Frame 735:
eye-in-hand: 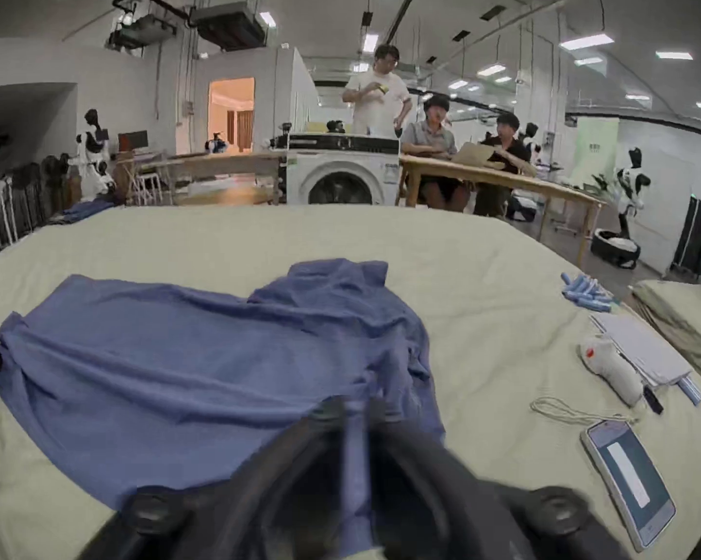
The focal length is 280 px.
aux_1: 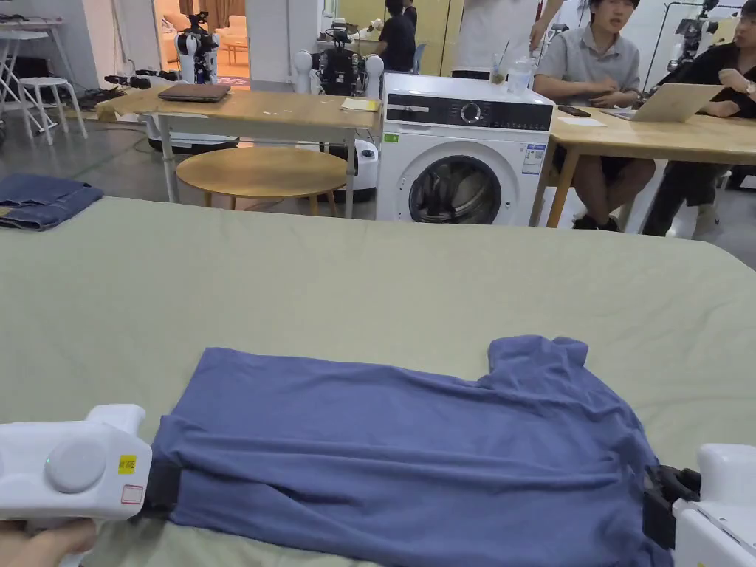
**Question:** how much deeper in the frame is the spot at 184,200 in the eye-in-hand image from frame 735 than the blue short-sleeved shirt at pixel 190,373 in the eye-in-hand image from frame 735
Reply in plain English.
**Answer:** My estimate is 1.445 meters.

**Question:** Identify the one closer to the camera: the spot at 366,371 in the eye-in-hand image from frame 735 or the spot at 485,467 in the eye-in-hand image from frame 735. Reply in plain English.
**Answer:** The spot at 485,467 in the eye-in-hand image from frame 735 sits closer.

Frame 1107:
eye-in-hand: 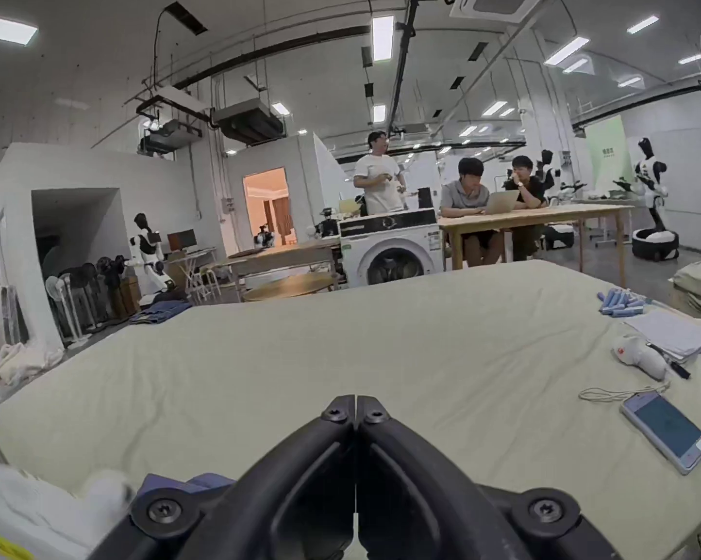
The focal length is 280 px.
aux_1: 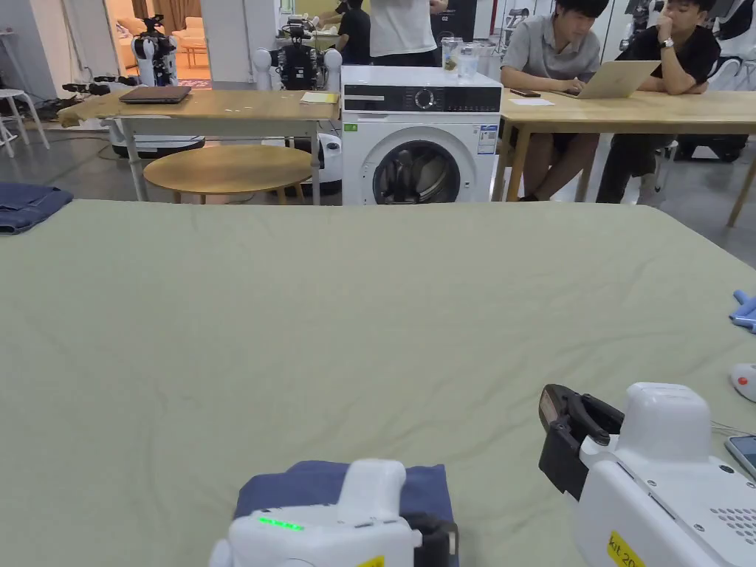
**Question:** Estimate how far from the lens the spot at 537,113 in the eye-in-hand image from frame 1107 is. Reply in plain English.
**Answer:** It's about 4.730 meters away.

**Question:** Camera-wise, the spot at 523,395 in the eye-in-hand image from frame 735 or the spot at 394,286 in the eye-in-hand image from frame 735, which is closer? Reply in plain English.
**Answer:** The nearer one is the spot at 523,395 in the eye-in-hand image from frame 735.

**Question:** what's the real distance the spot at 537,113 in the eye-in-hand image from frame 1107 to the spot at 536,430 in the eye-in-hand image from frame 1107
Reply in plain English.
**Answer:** Somewhere around 7.367 meters.

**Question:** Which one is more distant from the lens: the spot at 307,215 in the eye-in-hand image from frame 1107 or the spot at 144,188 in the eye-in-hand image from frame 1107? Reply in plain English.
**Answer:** It would be the spot at 307,215 in the eye-in-hand image from frame 1107.

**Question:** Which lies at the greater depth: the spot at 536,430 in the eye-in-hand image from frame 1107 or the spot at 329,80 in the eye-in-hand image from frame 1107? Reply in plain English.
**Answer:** The spot at 329,80 in the eye-in-hand image from frame 1107 is more distant.

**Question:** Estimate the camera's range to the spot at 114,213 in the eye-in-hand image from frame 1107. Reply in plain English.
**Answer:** It's 3.864 meters away.

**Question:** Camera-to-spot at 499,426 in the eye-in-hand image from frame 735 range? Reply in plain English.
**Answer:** Approximately 0.218 meters.

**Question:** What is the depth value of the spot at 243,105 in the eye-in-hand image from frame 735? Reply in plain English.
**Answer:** 5.277 meters, roughly.

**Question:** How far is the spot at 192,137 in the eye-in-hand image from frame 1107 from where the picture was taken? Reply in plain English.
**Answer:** 5.048 meters or so.

